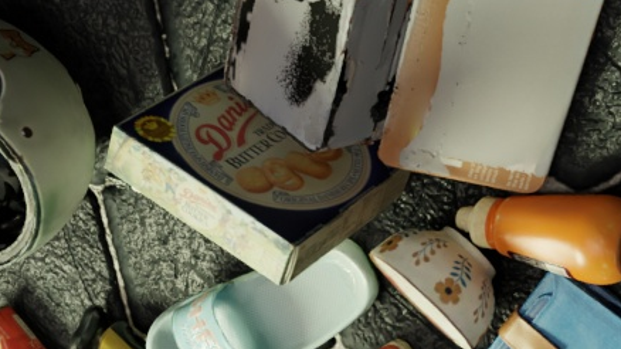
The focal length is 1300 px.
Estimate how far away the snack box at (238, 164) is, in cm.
103.9
